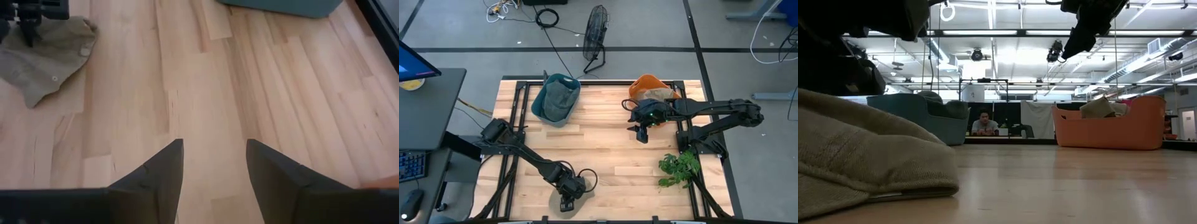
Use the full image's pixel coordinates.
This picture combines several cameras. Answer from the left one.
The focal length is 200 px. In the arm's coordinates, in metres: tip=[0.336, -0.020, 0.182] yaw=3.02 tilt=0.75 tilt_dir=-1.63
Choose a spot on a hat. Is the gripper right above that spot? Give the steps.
Hat: at (46, 59)
Where the gripper would land: (213, 177)
Offset right in the image: about -0.269 m
Offset up in the image: about 0.183 m
Image right, in the arm's axes = (cos(yaw), sin(yaw)) = (cos(3.02), sin(3.02)) = (-0.993, 0.121)
Image up, in the arm's axes = (-sin(yaw), cos(yaw)) = (-0.121, -0.993)
Move = offset right * image right + offset up * image up = -0.269 * (-0.993, 0.121) + 0.183 * (-0.121, -0.993) = (0.245, -0.214) m
New position = tip + move = (0.336, -0.020) + (0.245, -0.214) = (0.581, -0.234) m
Length of the move = sqrt(0.245^2 + (-0.214)^2) = 0.325 m
Lined up (within 0.02 m)? 0.325 >= 0.02, so no
